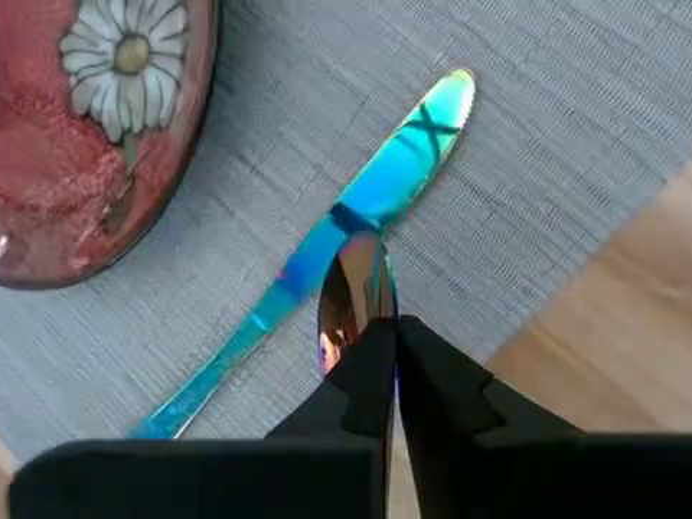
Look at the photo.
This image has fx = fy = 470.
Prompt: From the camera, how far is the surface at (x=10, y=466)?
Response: 27 cm

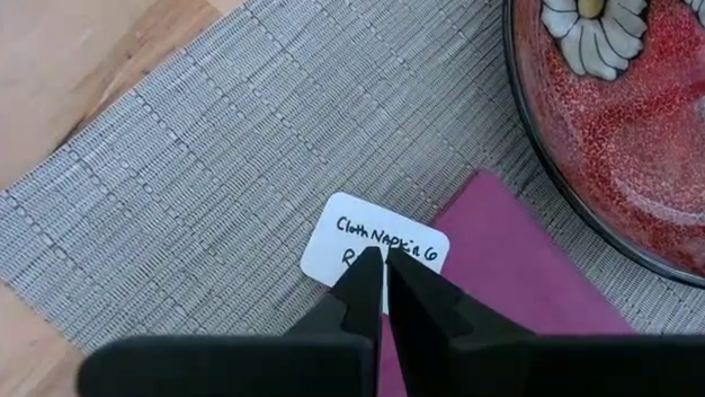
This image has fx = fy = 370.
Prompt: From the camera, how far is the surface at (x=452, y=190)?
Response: 16 cm

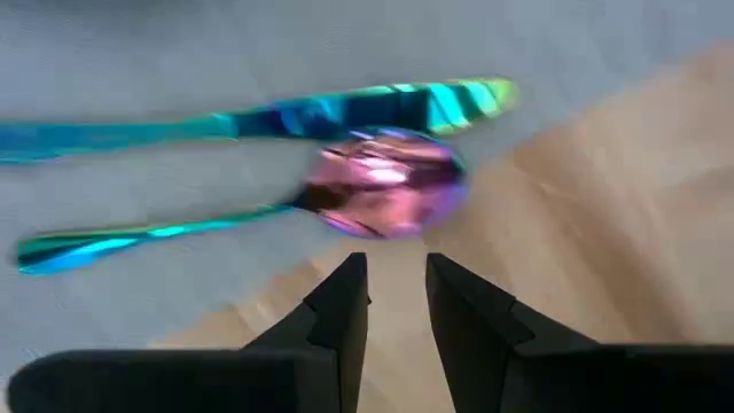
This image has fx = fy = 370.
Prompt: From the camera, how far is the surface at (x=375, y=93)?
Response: 15 cm

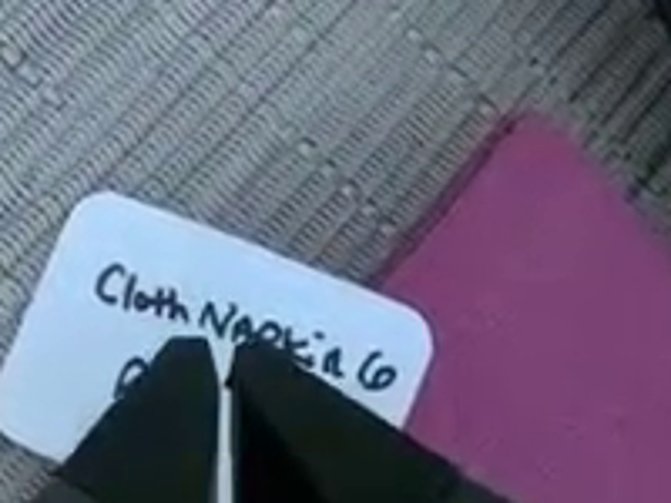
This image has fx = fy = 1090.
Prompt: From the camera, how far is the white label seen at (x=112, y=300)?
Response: 14 cm

